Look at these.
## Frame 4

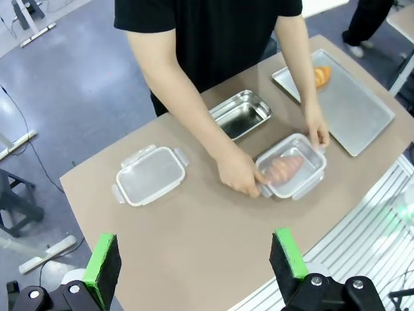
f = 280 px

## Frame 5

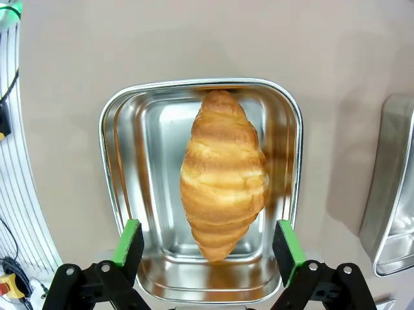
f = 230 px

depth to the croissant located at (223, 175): 15.6 centimeters
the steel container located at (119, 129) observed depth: 15.8 centimeters
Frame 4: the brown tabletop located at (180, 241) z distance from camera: 69.7 centimeters
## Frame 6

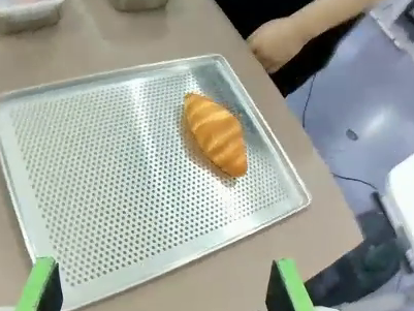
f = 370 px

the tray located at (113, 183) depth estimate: 47.3 centimeters
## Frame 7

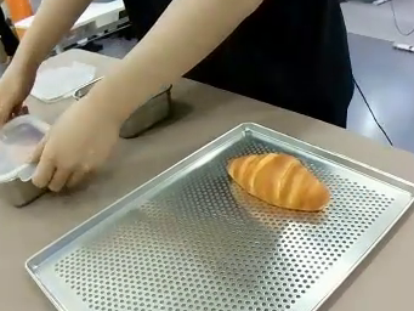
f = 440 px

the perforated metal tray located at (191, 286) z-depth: 44.9 centimeters
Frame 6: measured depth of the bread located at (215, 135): 52.1 centimeters
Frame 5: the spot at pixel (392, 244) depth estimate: 19.5 centimeters
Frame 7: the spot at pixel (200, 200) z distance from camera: 56.8 centimeters
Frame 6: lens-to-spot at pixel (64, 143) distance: 47.4 centimeters
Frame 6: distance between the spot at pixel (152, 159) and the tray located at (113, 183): 6.8 centimeters
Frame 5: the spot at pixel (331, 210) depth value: 20.6 centimeters
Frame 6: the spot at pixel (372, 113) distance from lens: 230.1 centimeters
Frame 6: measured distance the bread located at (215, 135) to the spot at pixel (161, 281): 21.1 centimeters
